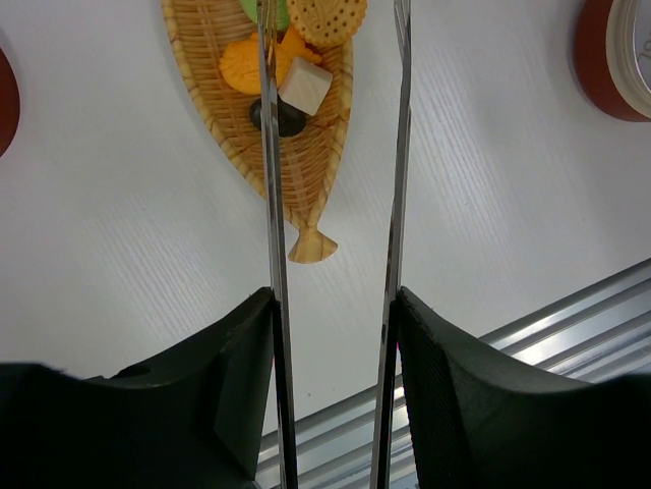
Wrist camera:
What's the left-right separation from the fingertips to the food at (327, 24)? Give it in inches.
0.2 inches left
side-to-side offset of the wicker tray at (201, 25) from fingertips
Give it in inches.
3.3 inches left
How far forward is the food at (327, 24), measured from the fingertips along where the gripper points? Give it in inches.
6.6 inches
How far should the end effector advance along its axis to be level with the wicker tray at (201, 25)? Give it in inches.
7.1 inches
